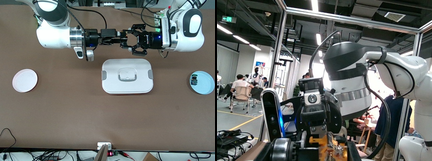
From this vantage point, how far off is the spot at 263,135?
roughly 140.5 cm
Give the 3D distance separating the orange switch located at 332,159 and the spot at 220,147.
roughly 123.6 cm
How far into the scene is the spot at 249,143, counting from the camera?
roughly 129.2 cm
Does the orange switch located at 332,159 lie beyond 6.6 cm of the camera? Write 1 for yes and 0 for no.
1
Which of these two is further from the camera: the spot at 371,54, the spot at 428,23?
the spot at 428,23
Seen from the camera, which is farther off, the spot at 220,147 or the spot at 387,69?
the spot at 220,147
